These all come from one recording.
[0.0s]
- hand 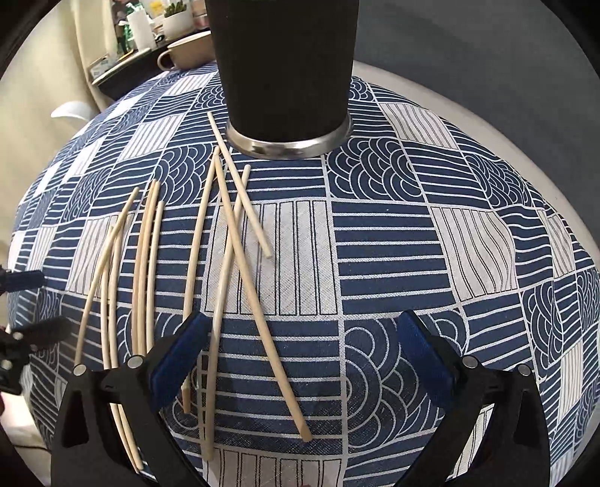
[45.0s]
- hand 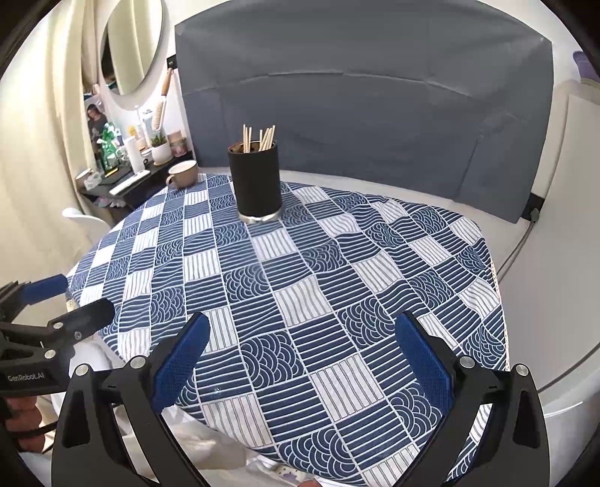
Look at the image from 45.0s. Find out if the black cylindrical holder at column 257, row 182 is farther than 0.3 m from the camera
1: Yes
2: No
1
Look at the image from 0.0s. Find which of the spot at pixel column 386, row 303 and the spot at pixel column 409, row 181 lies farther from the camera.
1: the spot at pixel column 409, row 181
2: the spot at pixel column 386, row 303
1
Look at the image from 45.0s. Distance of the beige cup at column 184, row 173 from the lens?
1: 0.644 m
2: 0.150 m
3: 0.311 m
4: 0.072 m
1
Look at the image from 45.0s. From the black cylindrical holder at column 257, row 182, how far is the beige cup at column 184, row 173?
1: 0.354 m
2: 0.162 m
1
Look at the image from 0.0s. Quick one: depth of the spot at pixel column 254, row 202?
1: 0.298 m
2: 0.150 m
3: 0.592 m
2
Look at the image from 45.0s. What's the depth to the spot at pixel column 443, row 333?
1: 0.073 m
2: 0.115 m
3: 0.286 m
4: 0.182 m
3
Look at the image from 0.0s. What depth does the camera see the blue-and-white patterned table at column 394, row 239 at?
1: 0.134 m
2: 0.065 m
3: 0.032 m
1
